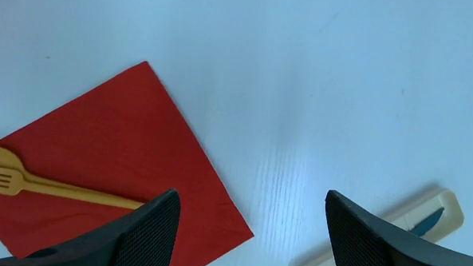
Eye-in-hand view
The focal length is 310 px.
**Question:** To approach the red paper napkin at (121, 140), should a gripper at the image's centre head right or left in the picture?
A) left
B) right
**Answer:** A)

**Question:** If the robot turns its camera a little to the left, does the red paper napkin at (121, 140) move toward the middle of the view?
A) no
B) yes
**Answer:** B)

